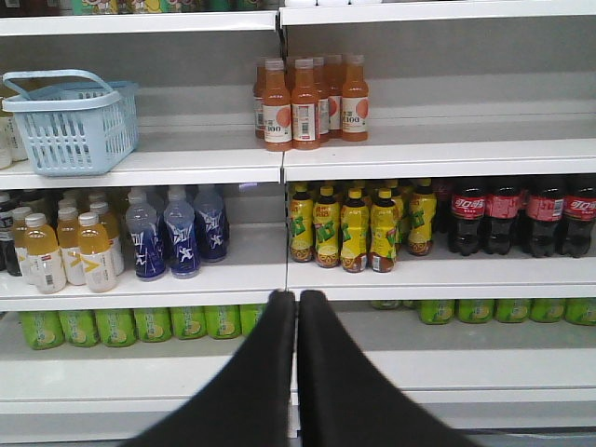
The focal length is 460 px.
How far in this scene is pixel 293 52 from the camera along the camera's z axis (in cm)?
121.9

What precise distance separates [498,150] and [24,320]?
126.4 centimetres

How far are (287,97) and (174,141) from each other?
1.107ft

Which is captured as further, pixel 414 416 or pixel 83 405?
pixel 83 405

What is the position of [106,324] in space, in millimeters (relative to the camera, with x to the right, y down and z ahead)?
(-511, 315, 1262)

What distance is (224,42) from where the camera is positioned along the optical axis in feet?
3.939

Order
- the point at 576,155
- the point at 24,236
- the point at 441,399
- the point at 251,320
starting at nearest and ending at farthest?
the point at 576,155, the point at 24,236, the point at 441,399, the point at 251,320

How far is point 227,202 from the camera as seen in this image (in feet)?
4.530

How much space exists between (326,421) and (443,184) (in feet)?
3.907

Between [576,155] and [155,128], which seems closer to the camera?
[576,155]

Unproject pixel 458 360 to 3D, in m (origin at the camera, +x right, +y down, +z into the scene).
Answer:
(0.422, 0.393, 1.194)

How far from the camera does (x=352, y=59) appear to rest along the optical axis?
3.508ft

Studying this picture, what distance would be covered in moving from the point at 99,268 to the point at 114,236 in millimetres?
88

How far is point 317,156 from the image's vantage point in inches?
39.82

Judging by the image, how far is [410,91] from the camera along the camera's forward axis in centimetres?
124.2

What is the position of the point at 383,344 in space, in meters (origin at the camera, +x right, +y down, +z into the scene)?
(0.240, 0.369, 1.256)

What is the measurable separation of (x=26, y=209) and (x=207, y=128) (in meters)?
0.481

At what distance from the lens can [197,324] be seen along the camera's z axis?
1297 mm

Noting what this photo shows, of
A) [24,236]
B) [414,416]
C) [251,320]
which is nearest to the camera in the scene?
[414,416]

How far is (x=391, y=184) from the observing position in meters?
1.079

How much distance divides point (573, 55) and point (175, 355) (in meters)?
1.307

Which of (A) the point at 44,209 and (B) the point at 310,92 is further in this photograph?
(A) the point at 44,209

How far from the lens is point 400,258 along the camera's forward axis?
117.3cm
